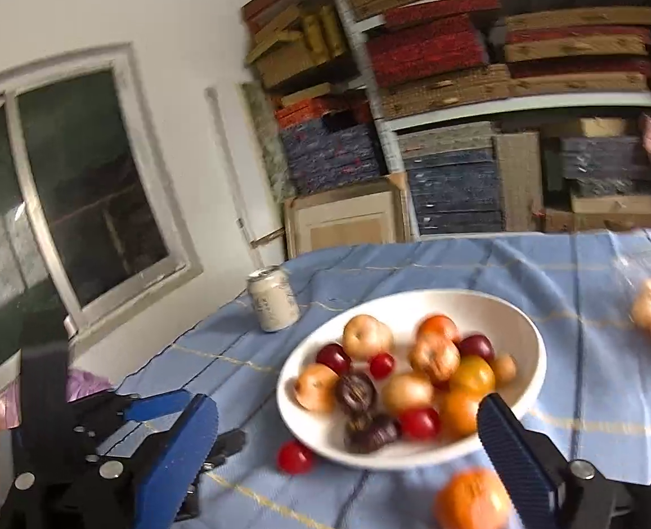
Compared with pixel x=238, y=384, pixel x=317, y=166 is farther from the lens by 133.7 cm.
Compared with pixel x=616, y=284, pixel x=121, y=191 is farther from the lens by 97.4 cm.
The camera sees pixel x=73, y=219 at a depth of 115.7 cm.
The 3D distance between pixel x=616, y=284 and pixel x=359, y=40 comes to 136.6 cm.
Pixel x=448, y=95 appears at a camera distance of 115.6 cm.
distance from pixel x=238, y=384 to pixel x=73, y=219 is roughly 125.1 cm
